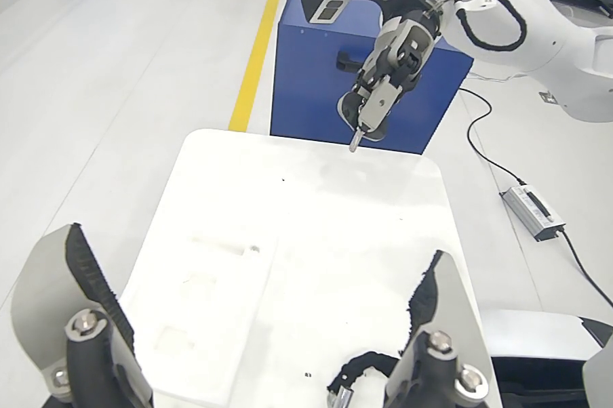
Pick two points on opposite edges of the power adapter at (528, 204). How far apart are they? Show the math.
True span: about 28.5 cm
Edge pixels: (513, 186), (554, 236)
Apparent span = sqrt((554 - 513)^2 + (236 - 186)^2) = 65 px
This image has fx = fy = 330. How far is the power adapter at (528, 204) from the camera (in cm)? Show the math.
Distance = focal length * true span / apparent span = 330 * 28.5 / 65 = 144.7 cm
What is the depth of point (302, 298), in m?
0.542
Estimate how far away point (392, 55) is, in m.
0.308
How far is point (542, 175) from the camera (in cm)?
166.3
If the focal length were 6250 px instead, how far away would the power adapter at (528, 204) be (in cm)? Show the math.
Distance = focal length * true span / apparent span = 6250 * 28.5 / 65 = 2740.4 cm
